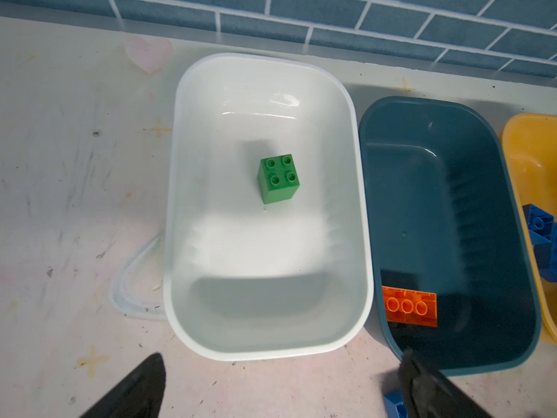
Relative to the gripper's fingertips, the more distant of the white tub seen at (269, 277) and the blue block seen at (552, 240) is the blue block.
For the green block seen at (277, 174) to get to the blue block seen at (552, 240), it must be dragged across the image to the right.
The white tub seen at (269, 277) is the target; the vertical direction the green block seen at (277, 174) needs to travel in the image is down.
